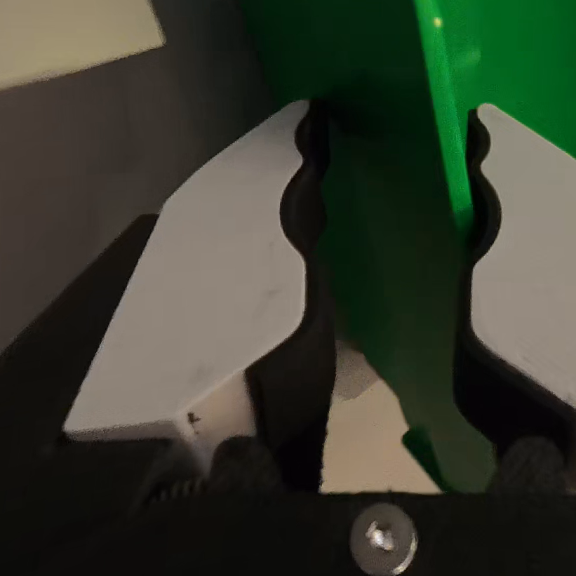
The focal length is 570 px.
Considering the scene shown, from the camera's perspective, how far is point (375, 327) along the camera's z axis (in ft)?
0.598

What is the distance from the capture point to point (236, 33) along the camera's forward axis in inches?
6.33

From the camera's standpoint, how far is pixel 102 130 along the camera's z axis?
0.524 feet

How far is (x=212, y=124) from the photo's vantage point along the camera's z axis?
0.171m

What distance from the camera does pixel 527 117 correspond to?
0.737 ft

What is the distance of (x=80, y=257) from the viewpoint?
0.571ft

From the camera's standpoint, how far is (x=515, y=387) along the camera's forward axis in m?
0.068
